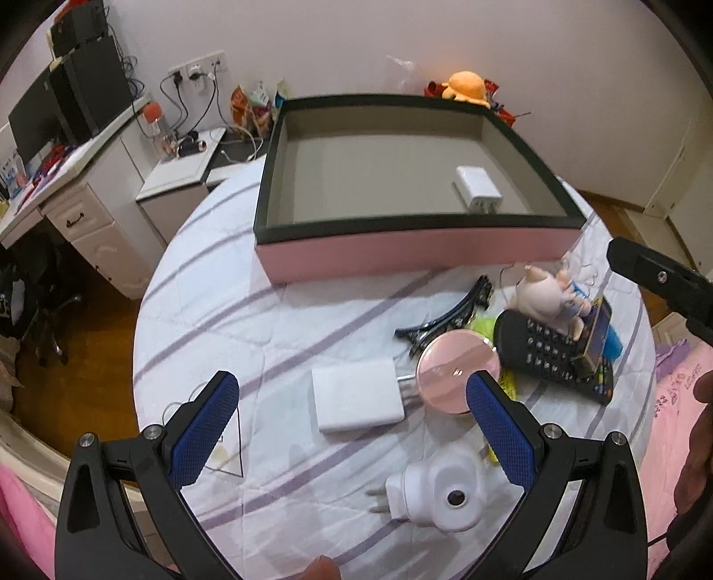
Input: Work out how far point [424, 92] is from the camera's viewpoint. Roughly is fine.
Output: Close to 87cm.
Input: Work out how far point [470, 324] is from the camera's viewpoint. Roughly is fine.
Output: Close to 19cm.
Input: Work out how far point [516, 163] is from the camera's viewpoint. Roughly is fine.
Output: Close to 26cm.
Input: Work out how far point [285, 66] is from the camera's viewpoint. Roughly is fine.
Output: Close to 75cm.
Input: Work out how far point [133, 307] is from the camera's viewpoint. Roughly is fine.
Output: Close to 102cm.
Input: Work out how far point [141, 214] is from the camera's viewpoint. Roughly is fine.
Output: Close to 79cm.
